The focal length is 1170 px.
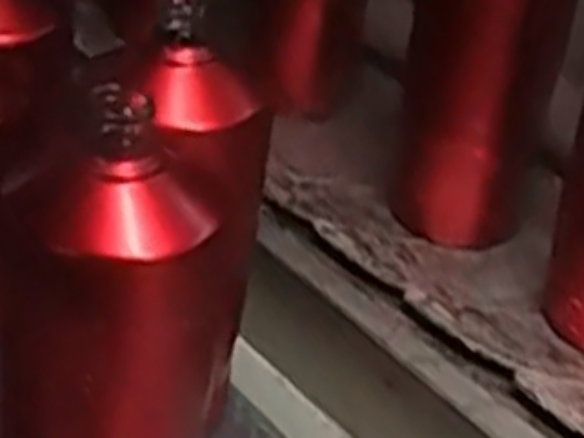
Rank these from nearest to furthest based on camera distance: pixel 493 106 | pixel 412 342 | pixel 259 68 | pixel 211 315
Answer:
pixel 211 315 < pixel 412 342 < pixel 493 106 < pixel 259 68

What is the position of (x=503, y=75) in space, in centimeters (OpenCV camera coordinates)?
(11.7, -8.0, 65.6)

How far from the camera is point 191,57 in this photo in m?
0.498

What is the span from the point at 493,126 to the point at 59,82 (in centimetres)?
25.0

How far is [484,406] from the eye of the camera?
555 mm

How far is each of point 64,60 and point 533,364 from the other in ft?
0.918

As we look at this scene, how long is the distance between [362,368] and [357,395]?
0.017 meters

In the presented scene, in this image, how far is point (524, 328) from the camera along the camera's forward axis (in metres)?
0.635

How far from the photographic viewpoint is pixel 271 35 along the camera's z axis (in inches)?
31.83

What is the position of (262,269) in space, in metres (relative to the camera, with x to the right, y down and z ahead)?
(-0.016, 0.027, 0.625)

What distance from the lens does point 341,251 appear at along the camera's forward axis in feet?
2.232

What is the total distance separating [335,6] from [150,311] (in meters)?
0.452

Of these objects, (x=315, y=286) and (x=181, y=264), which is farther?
(x=315, y=286)

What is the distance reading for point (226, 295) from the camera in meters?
0.441

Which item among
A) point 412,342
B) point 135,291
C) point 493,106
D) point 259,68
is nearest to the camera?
point 135,291

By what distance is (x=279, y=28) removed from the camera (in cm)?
80.6

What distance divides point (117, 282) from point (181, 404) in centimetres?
7.9

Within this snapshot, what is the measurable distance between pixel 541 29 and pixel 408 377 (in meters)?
0.209

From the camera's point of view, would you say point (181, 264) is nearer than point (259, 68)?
Yes

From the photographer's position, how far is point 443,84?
2.187ft

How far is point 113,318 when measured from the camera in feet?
1.309

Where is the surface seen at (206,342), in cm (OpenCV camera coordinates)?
(-3.2, 4.6, 44.2)

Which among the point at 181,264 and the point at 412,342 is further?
the point at 412,342
